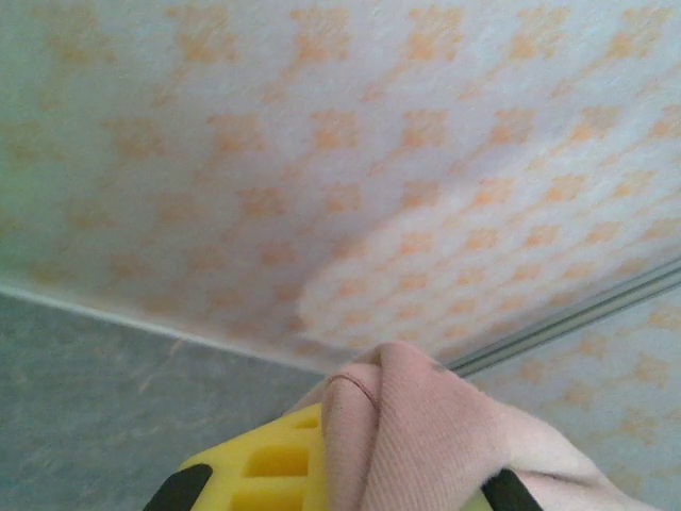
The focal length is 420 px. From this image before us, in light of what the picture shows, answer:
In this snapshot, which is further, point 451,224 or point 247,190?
point 451,224

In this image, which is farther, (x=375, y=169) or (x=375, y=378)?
(x=375, y=169)

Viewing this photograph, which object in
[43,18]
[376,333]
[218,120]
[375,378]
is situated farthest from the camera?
[376,333]

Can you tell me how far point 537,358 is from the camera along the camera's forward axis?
2.702 feet

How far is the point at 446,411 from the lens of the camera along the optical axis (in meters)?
0.065

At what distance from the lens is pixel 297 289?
624mm

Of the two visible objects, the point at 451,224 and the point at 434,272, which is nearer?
the point at 451,224

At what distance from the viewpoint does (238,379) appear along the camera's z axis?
0.679 metres

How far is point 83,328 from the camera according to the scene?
54.8cm

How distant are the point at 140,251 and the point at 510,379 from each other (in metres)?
0.730

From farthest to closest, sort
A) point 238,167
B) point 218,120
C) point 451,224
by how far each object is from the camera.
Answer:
point 451,224, point 238,167, point 218,120

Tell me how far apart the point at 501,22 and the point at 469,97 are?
0.069 meters

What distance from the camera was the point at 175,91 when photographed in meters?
0.361

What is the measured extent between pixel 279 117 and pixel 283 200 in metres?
0.109

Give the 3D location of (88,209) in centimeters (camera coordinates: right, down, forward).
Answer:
(-26.7, -5.1, 45.0)

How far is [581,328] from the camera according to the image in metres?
0.783

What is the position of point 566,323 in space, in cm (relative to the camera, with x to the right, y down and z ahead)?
(43.7, 12.6, 78.5)

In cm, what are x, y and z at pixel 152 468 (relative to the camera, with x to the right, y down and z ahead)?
(-22.8, 26.5, 51.7)

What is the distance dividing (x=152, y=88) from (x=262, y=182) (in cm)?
14.0

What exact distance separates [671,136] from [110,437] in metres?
0.751

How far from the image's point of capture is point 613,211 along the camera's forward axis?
0.573 meters

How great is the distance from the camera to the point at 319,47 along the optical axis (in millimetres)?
347

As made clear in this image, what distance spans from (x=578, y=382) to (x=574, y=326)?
0.102 meters
